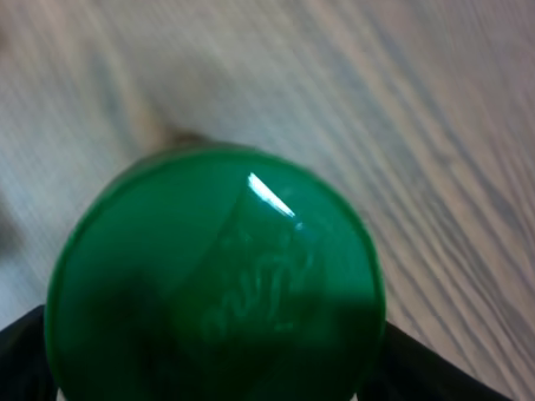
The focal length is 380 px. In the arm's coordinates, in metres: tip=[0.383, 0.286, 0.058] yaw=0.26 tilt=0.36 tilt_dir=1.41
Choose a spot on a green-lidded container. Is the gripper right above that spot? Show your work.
Green-lidded container: at (215, 302)
Spot straight below the gripper: (213, 327)
Offset right in the image ≈ -0.002 m
Offset up in the image ≈ 0.014 m
Image right, in the arm's axes = (cos(yaw), sin(yaw)) = (cos(0.26), sin(0.26)) = (0.966, 0.257)
Image up, in the arm's axes = (-sin(yaw), cos(yaw)) = (-0.257, 0.966)
Move = offset right · image right + offset up · image up = -0.002 · (0.966, 0.257) + 0.014 · (-0.257, 0.966) = (-0.006, 0.013) m
New position = tip + move = (0.383, 0.286) + (-0.006, 0.013) = (0.377, 0.299) m
Distance to move = √((-0.006)² + 0.013²) = 0.014 m
Lined up (within 0.02 m)? 0.014 < 0.02, so yes
